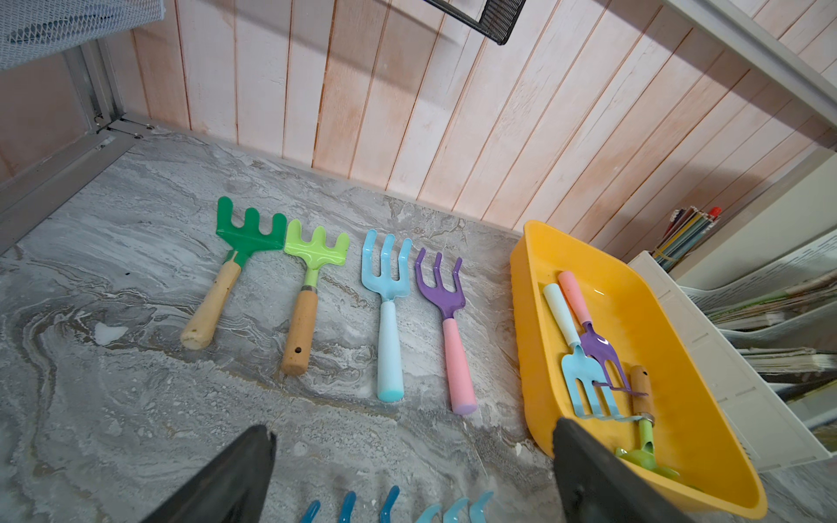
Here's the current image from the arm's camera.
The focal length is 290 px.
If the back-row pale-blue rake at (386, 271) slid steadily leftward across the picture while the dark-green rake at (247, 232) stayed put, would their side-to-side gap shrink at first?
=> yes
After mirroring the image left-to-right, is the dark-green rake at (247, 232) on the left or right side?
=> right
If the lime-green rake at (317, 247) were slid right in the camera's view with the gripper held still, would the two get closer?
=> yes
